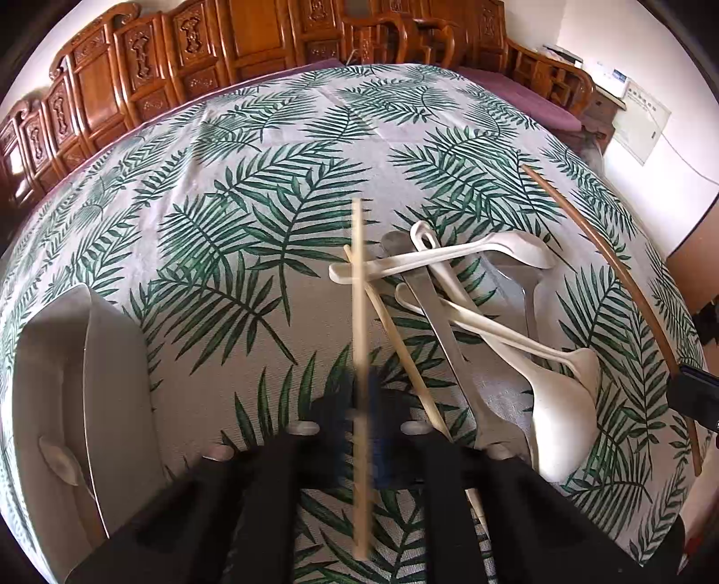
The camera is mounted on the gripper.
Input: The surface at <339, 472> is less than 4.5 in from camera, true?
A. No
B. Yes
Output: B
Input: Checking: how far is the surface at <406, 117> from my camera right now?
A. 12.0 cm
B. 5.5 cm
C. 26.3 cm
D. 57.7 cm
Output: C
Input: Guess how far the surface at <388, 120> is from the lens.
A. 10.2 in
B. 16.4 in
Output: A
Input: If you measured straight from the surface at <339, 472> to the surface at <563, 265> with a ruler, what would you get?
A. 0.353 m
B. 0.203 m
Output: B
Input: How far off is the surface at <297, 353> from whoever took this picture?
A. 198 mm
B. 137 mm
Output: B
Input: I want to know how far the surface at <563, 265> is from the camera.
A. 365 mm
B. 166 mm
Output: B
